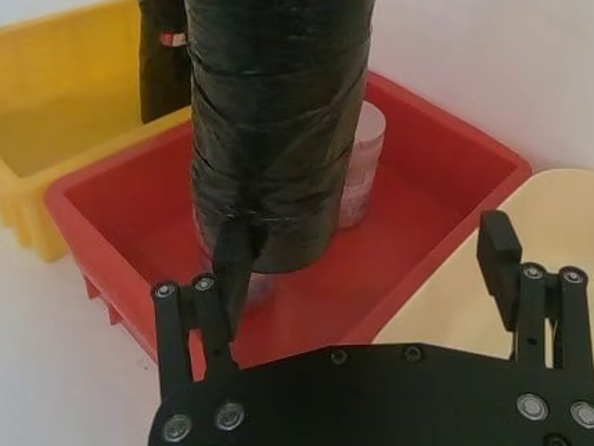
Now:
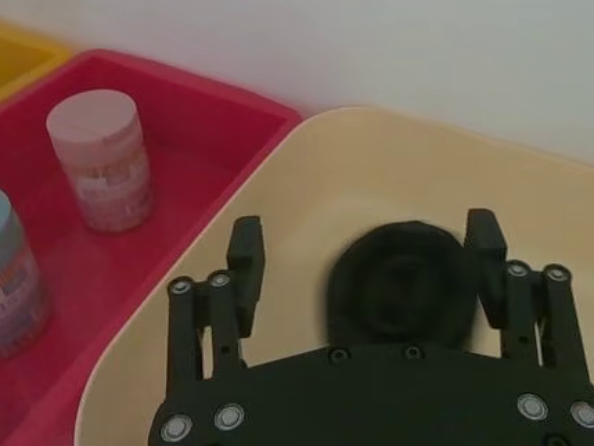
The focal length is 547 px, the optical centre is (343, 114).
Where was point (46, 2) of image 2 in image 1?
hidden
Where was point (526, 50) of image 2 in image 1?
out of view
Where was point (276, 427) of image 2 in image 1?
on the gripper
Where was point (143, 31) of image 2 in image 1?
[384, 51]
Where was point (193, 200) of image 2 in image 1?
[400, 218]
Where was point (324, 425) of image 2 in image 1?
on the gripper
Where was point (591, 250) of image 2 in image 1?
out of view
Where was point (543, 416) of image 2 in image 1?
on the gripper
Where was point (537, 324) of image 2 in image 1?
on the gripper
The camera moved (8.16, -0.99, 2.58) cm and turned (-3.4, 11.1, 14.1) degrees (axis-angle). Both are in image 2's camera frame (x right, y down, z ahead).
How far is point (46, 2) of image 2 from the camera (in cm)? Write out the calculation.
Same point in image 1: hidden, so can't triangulate
Depth by eye ≈ 41.9 cm
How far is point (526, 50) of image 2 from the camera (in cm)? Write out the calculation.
Same point in image 1: out of view, so can't triangulate
Depth by eye ≈ 28.5 cm
